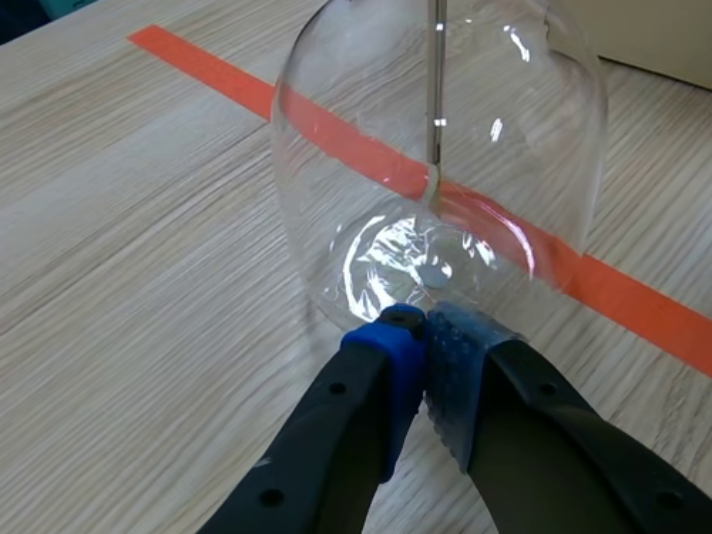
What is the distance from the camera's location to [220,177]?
0.246 m

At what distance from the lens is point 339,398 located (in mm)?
88

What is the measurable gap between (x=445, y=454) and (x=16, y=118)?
274 mm

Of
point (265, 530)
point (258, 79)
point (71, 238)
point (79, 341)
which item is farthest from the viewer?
point (258, 79)

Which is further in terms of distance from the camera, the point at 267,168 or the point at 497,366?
the point at 267,168

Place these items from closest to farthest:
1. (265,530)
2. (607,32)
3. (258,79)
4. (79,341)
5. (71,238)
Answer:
(265,530), (79,341), (71,238), (607,32), (258,79)

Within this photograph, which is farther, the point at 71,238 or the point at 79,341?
the point at 71,238

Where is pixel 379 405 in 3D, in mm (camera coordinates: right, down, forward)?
(4, 25, 99)

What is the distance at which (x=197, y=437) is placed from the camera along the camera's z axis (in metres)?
0.169

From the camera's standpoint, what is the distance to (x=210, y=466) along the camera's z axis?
0.162 metres

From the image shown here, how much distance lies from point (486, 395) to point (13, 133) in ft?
0.927

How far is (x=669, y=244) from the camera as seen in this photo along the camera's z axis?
0.193 meters

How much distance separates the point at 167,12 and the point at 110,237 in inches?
7.36

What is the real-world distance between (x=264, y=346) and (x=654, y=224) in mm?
146

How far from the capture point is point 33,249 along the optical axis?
0.231m

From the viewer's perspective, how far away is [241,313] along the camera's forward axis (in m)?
0.197

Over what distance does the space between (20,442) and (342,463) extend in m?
0.146

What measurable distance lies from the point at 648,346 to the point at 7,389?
0.688 ft

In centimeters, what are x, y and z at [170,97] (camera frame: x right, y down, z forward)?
(-9.3, -8.5, 29.1)

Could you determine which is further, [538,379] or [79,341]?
[79,341]

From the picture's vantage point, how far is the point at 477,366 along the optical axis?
0.100 m

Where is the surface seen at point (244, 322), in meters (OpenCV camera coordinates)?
(-0.038, 0.019, 0.194)

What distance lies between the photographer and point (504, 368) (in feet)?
0.308
